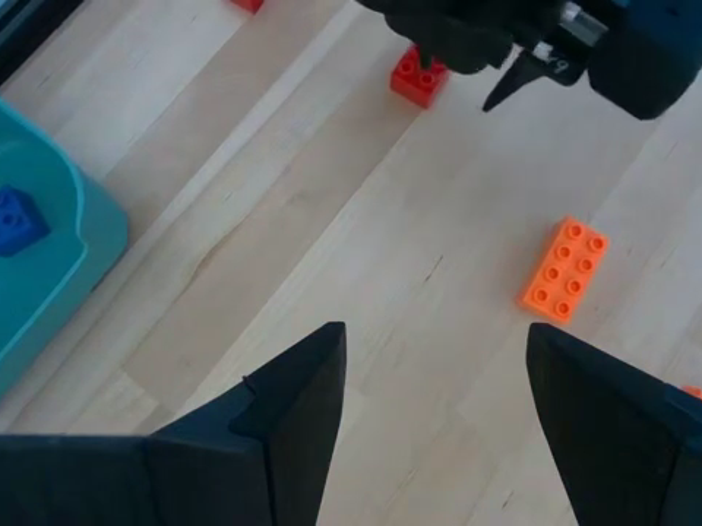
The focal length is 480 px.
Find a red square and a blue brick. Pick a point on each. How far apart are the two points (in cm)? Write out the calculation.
Red square: pixel (416, 78), depth ≈ 32.2 cm
Blue brick: pixel (5, 221), depth ≈ 29.0 cm
Gap across the image ≈ 27.5 cm
Depth gap = 32.2 - 29.0 = 3.2 cm
Distance = √(gap across the image² + depth gap²) = √(27.5² + 3.2²) = 27.7 cm
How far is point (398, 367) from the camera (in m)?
0.310
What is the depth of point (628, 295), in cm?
32.4
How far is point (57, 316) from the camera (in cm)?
27.4
